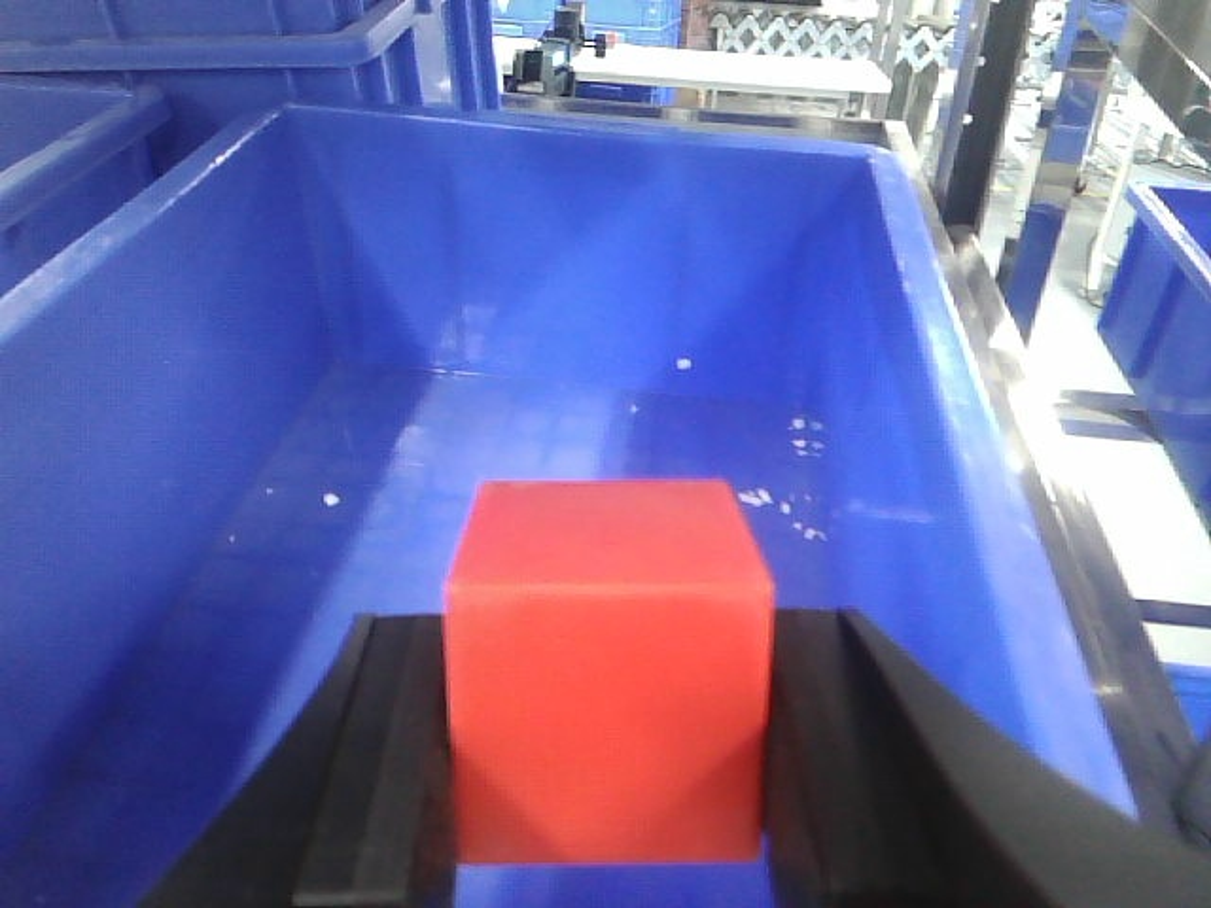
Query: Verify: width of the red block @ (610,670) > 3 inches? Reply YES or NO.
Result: NO
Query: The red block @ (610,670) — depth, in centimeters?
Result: 9.9 centimeters
